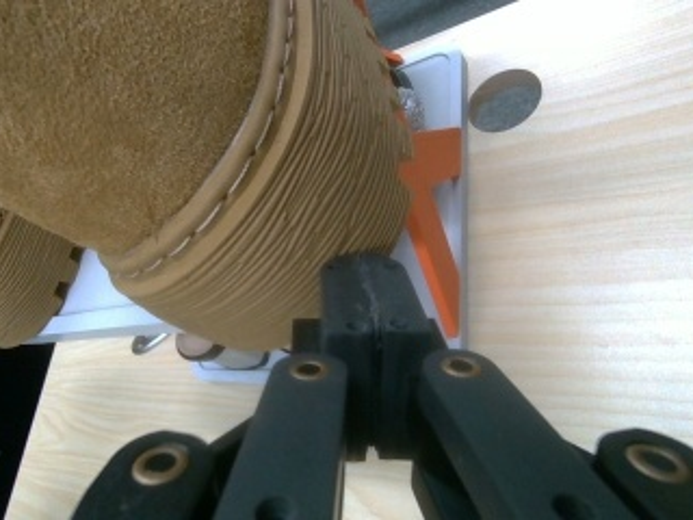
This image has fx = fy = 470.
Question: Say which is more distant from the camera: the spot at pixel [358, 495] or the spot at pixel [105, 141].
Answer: the spot at pixel [358, 495]

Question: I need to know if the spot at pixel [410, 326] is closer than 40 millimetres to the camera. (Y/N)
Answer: N

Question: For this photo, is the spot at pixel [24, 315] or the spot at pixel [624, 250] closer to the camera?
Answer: the spot at pixel [24, 315]

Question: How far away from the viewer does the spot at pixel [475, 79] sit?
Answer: 344 millimetres

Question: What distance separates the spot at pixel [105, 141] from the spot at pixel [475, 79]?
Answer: 296 millimetres

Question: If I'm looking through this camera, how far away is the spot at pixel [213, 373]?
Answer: 388 millimetres

